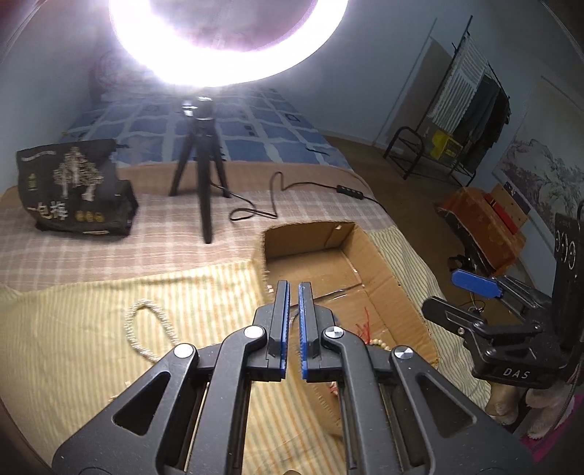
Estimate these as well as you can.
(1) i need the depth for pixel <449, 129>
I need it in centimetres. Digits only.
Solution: 156.9
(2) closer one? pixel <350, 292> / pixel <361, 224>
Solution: pixel <350, 292>
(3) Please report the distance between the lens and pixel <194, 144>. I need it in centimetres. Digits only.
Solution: 25.9
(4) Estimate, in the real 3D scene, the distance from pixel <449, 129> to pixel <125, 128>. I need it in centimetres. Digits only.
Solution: 234.2
